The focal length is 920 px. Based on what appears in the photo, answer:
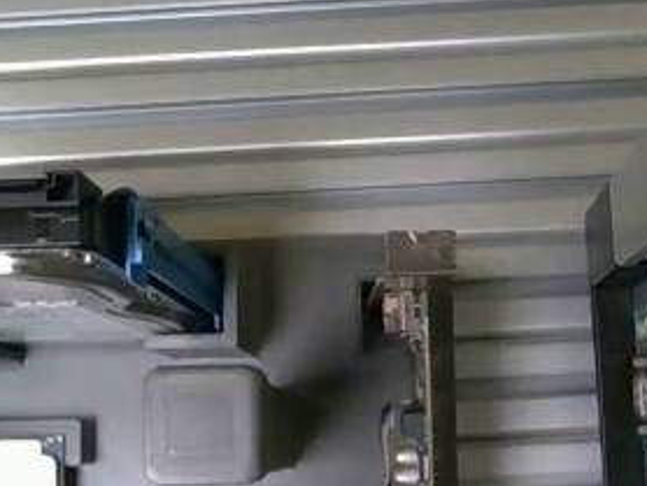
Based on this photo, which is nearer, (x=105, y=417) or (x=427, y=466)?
(x=427, y=466)

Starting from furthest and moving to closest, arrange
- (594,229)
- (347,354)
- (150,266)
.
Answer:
(347,354) → (594,229) → (150,266)

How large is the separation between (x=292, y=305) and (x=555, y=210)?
0.370 ft

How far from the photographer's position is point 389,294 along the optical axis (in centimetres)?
30.2

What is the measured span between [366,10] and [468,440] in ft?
0.601

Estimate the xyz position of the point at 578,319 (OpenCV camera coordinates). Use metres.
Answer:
(0.102, 0.031, 0.359)

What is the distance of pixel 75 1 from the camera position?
16.16 inches

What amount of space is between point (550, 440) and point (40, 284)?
0.683ft

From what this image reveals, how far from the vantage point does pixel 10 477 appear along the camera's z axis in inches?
13.70

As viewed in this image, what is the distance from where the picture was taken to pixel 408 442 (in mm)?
283

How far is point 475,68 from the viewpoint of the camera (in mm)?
386

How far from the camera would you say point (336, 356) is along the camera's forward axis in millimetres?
361

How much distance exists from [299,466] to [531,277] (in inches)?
4.70

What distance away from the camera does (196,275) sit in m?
0.310

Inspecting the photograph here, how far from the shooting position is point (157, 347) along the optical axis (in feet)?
1.095

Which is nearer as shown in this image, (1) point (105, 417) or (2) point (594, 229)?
(2) point (594, 229)

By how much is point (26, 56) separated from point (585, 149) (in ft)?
0.773

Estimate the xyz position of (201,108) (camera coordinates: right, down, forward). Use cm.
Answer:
(-5.0, -5.4, 39.5)

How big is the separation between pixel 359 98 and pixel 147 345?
13.5 centimetres

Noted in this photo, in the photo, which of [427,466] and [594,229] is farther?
[594,229]

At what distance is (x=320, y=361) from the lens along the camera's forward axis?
0.361 m

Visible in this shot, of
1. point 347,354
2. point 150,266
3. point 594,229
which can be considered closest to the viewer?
point 150,266

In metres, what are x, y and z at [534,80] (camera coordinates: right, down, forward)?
(0.087, -0.066, 0.382)
